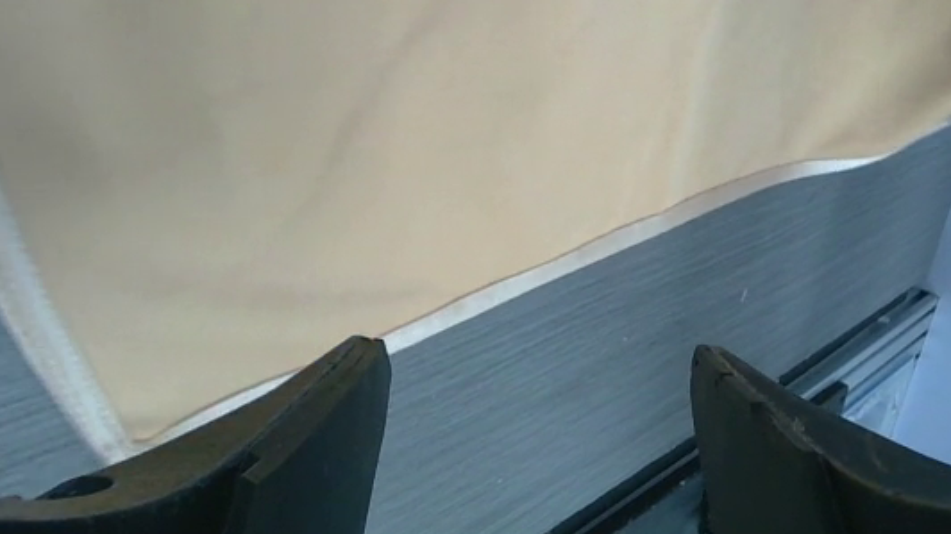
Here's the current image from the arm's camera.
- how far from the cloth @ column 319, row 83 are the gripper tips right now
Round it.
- Approximately 4 in
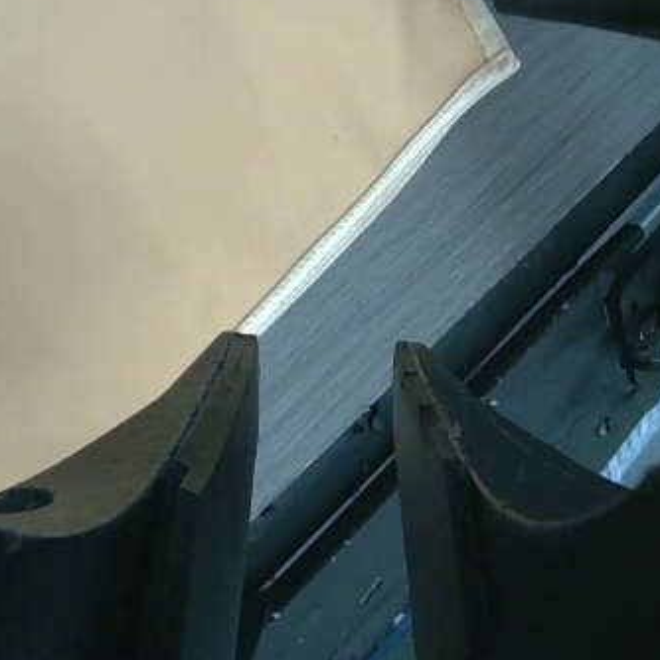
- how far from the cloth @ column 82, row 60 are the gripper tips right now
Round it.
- Approximately 4 in
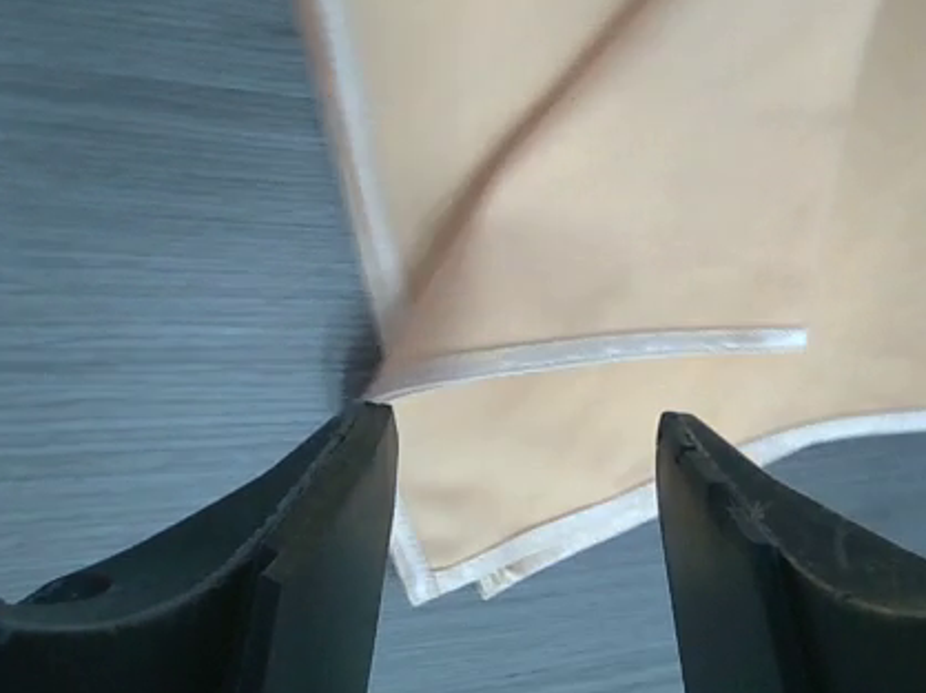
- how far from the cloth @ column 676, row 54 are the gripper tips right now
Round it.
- Approximately 6 in
